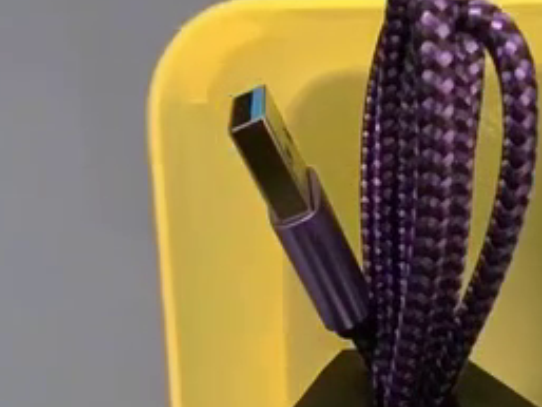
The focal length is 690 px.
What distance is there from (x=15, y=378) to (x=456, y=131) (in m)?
0.182

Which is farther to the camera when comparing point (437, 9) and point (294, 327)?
point (294, 327)

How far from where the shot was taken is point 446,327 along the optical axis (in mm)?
82

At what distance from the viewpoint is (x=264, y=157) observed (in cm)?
8.7

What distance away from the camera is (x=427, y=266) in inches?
3.18

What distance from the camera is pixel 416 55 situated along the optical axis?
81 mm

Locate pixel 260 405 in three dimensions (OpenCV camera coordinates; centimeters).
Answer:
(-0.3, 5.3, 17.6)

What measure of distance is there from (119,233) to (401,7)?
0.136 meters

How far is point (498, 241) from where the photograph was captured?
84 mm

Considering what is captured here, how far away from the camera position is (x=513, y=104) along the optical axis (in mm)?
83

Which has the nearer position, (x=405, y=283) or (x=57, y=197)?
(x=405, y=283)

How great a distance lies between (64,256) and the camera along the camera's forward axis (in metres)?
0.208

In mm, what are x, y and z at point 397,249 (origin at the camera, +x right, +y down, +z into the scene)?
(16, 6, 87)

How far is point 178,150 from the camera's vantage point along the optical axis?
0.130 meters

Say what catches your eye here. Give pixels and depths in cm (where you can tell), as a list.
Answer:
- purple cable [418,211]
- yellow bin [211,275]: 14.4 cm

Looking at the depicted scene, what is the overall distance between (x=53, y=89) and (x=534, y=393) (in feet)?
0.512

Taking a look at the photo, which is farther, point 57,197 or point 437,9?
point 57,197
